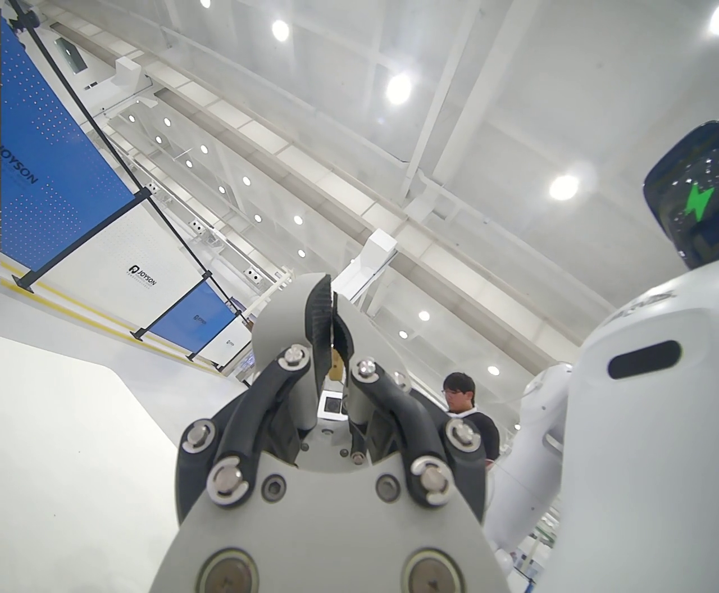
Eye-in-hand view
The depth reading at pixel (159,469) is 44cm.
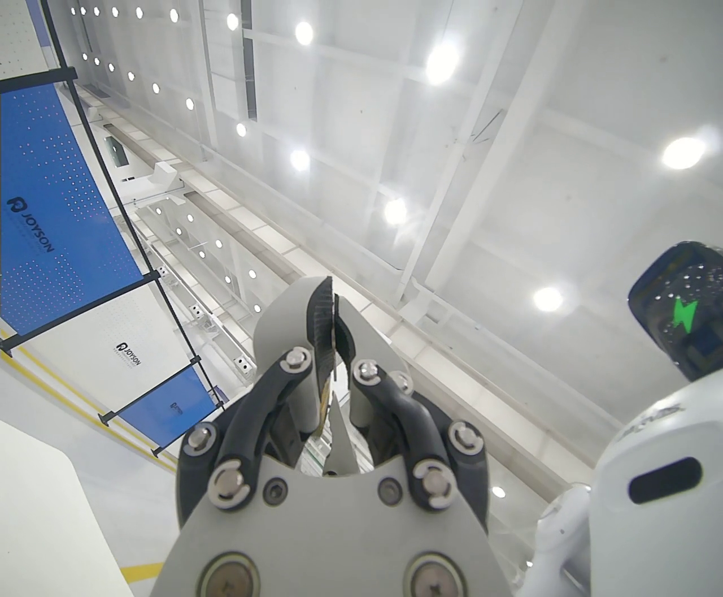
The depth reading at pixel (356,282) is 546cm.
